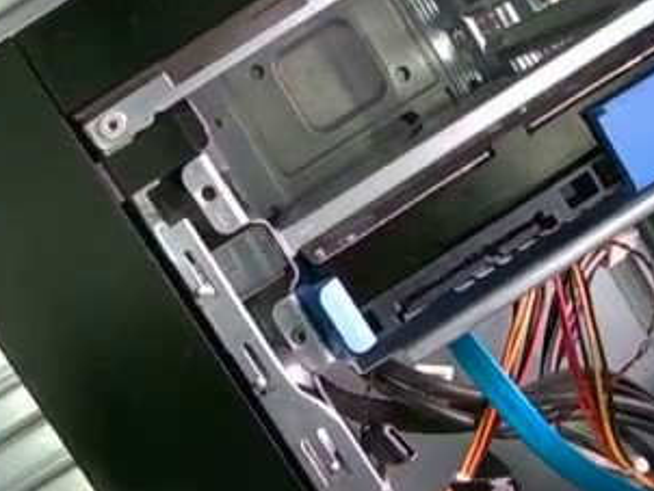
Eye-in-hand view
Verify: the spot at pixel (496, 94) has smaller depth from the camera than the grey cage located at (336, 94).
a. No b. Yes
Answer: b. Yes
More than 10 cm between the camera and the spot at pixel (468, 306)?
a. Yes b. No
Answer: a. Yes
